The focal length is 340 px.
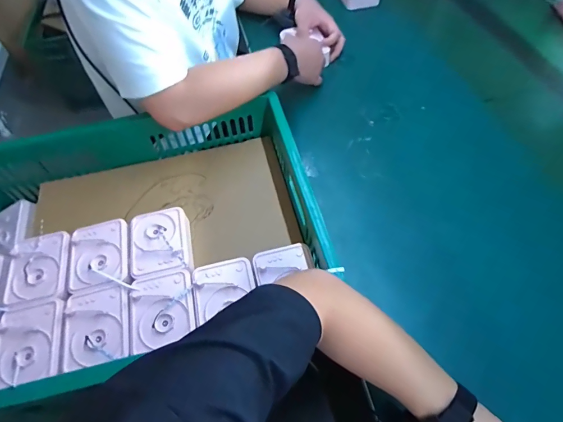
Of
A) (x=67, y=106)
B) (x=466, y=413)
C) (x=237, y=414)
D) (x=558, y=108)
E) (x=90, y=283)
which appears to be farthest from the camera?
(x=67, y=106)

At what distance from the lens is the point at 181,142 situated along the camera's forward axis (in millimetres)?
746

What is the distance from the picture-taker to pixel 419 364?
0.35 meters

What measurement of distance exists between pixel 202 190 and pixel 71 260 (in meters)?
0.26

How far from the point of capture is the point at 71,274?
556mm

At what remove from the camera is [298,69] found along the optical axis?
682 mm

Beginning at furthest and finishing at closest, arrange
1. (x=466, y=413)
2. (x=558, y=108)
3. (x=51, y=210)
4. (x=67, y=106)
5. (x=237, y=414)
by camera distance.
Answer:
(x=67, y=106), (x=558, y=108), (x=51, y=210), (x=466, y=413), (x=237, y=414)

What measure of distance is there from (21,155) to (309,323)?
68.8cm

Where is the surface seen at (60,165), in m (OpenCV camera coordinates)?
(-0.471, -0.097, 0.717)

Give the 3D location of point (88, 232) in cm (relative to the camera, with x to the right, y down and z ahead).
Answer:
(-34.9, 3.8, 60.9)

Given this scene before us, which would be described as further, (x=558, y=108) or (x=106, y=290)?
(x=558, y=108)

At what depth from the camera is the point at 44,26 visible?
166.6 cm

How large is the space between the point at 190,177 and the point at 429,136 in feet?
1.62

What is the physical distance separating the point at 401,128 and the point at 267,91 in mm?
284

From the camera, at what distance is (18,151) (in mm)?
673

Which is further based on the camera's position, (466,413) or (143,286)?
(143,286)

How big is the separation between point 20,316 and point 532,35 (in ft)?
4.59

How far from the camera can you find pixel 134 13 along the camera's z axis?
21.07 inches

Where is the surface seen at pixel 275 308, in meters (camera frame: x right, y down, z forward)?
(-0.006, 0.092, 0.322)

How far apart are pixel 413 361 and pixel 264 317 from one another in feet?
0.54

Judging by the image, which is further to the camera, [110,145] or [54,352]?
[110,145]

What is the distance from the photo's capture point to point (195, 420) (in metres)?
0.21

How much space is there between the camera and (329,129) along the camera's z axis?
2.322 ft
